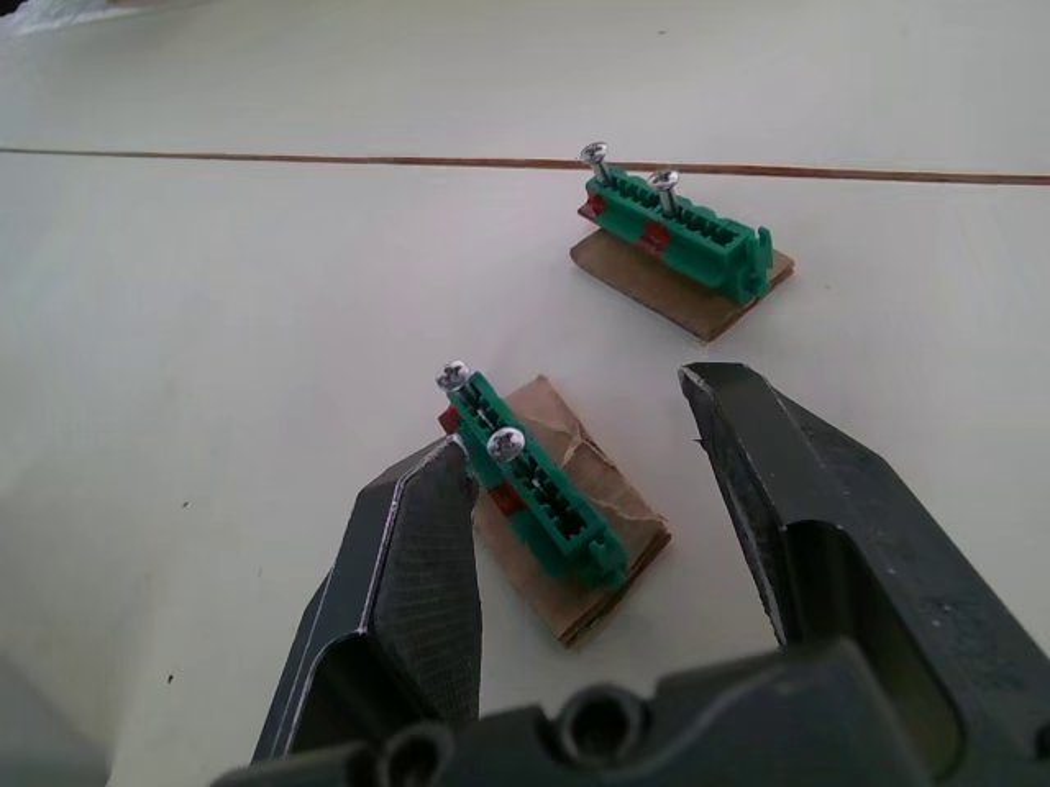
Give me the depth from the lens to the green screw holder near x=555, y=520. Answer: Approximately 11.1 centimetres.
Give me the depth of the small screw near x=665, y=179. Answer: Approximately 14.4 centimetres.
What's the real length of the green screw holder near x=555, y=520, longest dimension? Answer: 4.7 centimetres.
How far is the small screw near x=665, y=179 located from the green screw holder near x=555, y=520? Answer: It comes to 8.2 centimetres.
